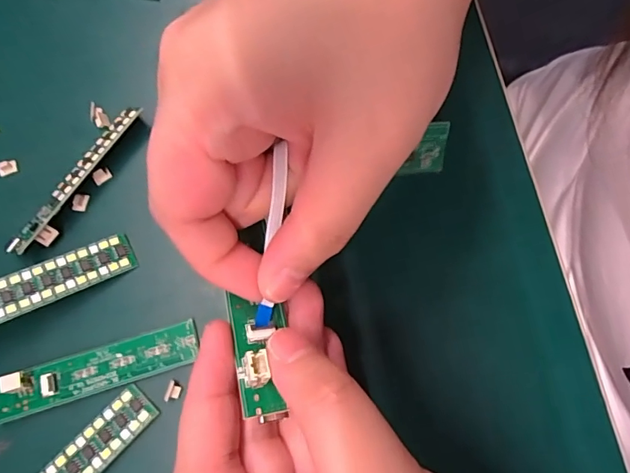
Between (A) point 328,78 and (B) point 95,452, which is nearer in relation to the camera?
(A) point 328,78

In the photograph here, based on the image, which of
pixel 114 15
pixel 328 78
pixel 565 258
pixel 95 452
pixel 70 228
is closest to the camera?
pixel 328 78

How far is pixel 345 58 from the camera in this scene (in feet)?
0.342

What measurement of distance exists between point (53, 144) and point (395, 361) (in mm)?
191

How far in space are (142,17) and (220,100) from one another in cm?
18.5

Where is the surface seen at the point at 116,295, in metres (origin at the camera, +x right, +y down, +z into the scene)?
(-0.086, 0.026, 0.200)

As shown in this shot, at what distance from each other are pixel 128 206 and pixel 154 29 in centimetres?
9.7

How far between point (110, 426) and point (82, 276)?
6.2cm

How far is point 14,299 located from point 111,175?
0.223 ft

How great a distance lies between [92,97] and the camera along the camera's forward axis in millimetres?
233

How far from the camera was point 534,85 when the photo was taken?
1.211 feet

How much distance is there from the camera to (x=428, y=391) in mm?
187

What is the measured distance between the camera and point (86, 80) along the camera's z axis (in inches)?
9.31

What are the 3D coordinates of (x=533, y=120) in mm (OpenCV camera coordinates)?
(165, -88, 350)

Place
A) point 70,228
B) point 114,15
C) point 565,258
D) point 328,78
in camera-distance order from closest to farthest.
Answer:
point 328,78
point 70,228
point 114,15
point 565,258

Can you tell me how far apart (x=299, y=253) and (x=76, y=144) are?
15.5cm

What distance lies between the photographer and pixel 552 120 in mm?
327

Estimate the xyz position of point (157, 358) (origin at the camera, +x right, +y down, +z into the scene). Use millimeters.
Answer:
(-64, 50, 189)

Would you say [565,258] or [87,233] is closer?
[87,233]

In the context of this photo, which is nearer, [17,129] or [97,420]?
[97,420]

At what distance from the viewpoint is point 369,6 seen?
0.105 m

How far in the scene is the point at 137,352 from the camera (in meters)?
0.190

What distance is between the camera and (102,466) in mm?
175
